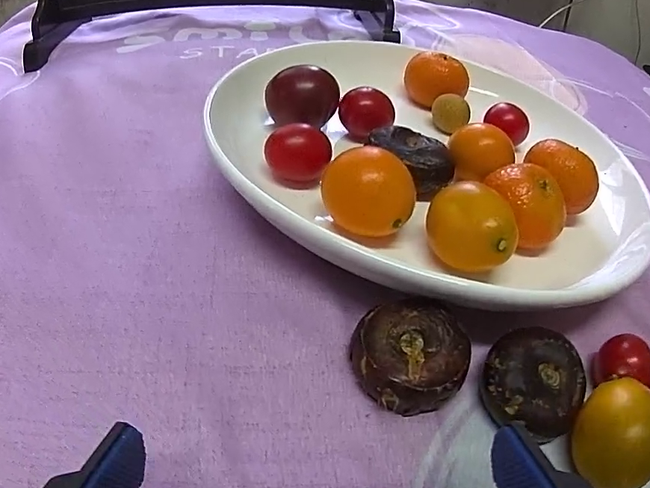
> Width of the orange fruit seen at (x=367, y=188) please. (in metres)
Approximately 0.037 metres.
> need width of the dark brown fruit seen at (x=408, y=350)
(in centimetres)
Somewhere near 4.1 centimetres.
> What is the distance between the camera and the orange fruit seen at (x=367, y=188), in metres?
It's roughly 0.172 metres from the lens.
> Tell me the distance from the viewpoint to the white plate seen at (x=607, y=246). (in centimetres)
Depth: 20.7 centimetres.
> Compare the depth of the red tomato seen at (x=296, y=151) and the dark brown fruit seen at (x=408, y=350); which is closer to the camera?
It looks like the dark brown fruit is nearer.
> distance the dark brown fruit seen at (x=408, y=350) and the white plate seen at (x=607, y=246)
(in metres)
Looks like 0.145 metres.
